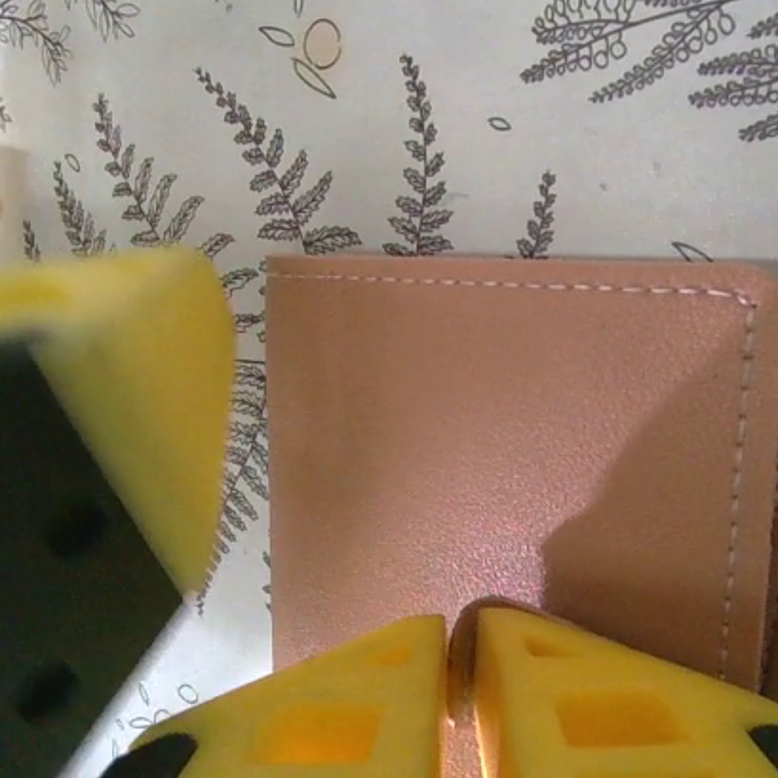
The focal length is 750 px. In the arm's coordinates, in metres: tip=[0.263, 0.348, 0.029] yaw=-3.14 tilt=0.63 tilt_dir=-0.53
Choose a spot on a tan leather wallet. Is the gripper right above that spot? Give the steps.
Tan leather wallet: pixel (602, 444)
Where the gripper would land: (510, 618)
Error right in the image ≈ 0.013 m
Error up in the image ≈ 0.026 m
Image right, in the arm's axes = (cos(yaw), sin(yaw)) = (cos(-3.14), sin(-3.14)) = (-1.000, -0.002)
Image up, in the arm's axes = (-sin(yaw), cos(yaw)) = (0.002, -1.000)
Move = error right × image right + error up × image up = 0.013 × (-1.000, -0.002) + 0.026 × (0.002, -1.000) = (-0.013, -0.026) m
Goal = tip + move = (0.263, 0.348) + (-0.013, -0.026) = (0.250, 0.322) m
Length of the move = √((-0.013)² + (-0.026)²) = 0.029 m
Lined up (within 0.02 m)? 0.029 ≥ 0.02, so no
